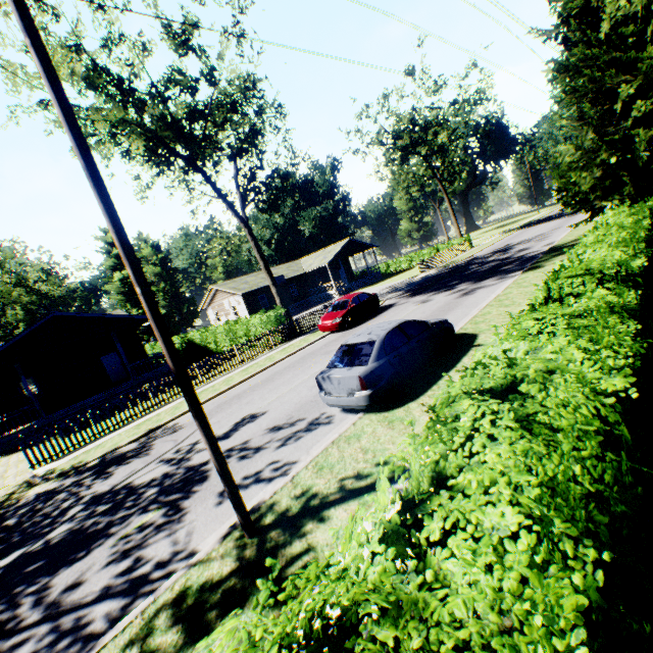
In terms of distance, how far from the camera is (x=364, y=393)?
730 cm

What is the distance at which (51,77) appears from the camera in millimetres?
3959

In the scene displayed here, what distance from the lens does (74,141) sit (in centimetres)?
406

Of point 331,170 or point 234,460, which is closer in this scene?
point 234,460

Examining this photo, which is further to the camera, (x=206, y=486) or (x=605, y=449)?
(x=206, y=486)

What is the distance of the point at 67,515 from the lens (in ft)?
26.5

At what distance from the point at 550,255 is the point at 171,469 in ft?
70.2

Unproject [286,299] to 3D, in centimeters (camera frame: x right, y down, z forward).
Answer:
(-520, -349, 4212)

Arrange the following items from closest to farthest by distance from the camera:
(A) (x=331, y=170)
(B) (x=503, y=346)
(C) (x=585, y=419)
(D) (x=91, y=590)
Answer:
(C) (x=585, y=419) < (B) (x=503, y=346) < (D) (x=91, y=590) < (A) (x=331, y=170)

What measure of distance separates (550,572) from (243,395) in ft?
41.4

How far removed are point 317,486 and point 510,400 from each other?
3741 mm

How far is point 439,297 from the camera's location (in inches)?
740

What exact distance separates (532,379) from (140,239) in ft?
256

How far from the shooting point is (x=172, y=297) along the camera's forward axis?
7019 cm

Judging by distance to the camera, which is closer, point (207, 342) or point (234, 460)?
point (234, 460)

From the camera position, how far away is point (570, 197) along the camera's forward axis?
58.6 feet

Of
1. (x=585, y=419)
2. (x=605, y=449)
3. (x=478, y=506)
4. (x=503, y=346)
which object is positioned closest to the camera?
(x=478, y=506)

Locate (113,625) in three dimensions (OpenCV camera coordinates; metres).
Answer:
(-2.90, 4.08, 4.45)

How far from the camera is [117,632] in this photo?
418 cm

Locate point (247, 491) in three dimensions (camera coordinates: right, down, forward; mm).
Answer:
(-1567, 3265, 6469)

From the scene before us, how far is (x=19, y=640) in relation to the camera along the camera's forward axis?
15.6 ft

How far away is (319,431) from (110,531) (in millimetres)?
4768

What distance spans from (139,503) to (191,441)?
2.74 metres
